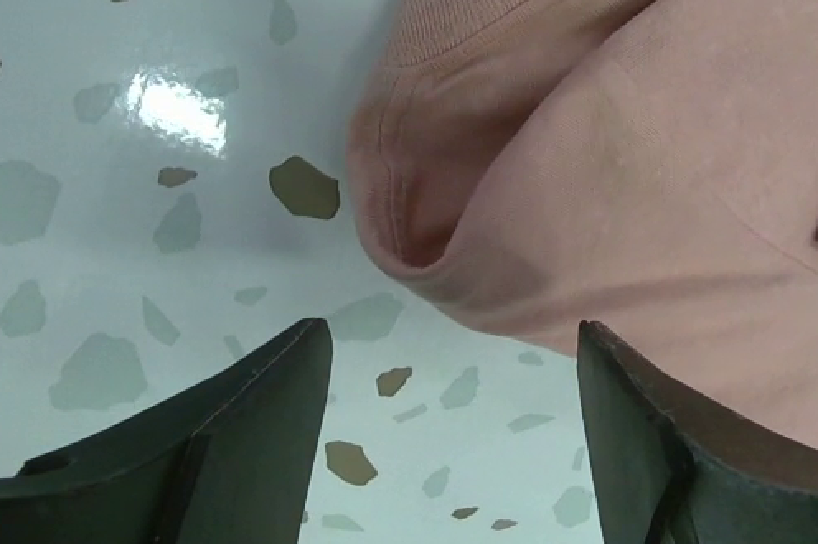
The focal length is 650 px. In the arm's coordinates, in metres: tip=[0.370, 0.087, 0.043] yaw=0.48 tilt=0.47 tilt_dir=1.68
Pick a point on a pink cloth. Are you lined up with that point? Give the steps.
Pink cloth: at (683, 106)
Going straight down, the gripper lands at: (445, 308)
Offset right in the image ≈ 0.061 m
Offset up in the image ≈ 0.046 m
Image right, in the arm's axes = (cos(yaw), sin(yaw)) = (cos(0.48), sin(0.48)) = (0.887, 0.462)
Image up, in the arm's axes = (-sin(yaw), cos(yaw)) = (-0.462, 0.887)
Move = offset right × image right + offset up × image up = 0.061 × (0.887, 0.462) + 0.046 × (-0.462, 0.887) = (0.033, 0.069) m
Target = tip + move = (0.370, 0.087) + (0.033, 0.069) = (0.403, 0.156) m
Distance to move = √(0.033² + 0.069²) = 0.076 m
Lined up (within 0.02 m)? 0.076 ≥ 0.02, so no
